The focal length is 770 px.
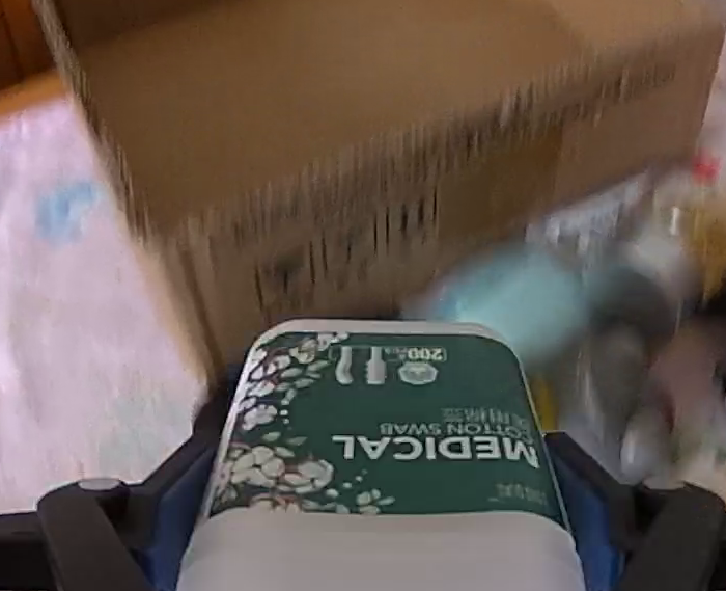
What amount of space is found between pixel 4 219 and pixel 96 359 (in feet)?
0.334

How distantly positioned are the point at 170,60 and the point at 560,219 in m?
0.222

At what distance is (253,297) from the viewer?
25.1cm

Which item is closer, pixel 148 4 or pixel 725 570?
pixel 725 570

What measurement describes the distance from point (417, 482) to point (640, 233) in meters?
0.167

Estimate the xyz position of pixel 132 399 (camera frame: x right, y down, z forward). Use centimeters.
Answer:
(-8.3, 3.8, 26.7)

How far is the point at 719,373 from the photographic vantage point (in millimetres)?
256

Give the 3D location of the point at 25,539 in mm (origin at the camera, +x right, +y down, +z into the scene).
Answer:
(-42, 31, 87)

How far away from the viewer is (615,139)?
0.963 feet

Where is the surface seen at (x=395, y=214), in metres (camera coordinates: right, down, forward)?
(0.011, -0.027, 0.259)

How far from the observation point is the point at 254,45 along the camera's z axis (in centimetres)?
39.2

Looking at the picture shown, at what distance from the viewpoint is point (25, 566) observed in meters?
0.086

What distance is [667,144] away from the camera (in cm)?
31.6

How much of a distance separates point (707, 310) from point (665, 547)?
20.4 cm

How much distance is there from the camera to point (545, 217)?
304mm

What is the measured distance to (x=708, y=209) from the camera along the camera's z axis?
0.254m

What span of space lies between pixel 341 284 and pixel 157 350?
0.244 feet

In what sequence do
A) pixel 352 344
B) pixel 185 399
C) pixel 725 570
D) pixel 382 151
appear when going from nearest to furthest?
pixel 725 570
pixel 352 344
pixel 382 151
pixel 185 399

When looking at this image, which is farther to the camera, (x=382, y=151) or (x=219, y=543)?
(x=382, y=151)

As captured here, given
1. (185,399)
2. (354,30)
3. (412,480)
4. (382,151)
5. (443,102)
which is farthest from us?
(354,30)

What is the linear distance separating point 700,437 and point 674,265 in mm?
63

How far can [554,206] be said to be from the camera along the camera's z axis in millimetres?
302

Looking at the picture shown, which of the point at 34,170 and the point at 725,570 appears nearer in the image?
the point at 725,570
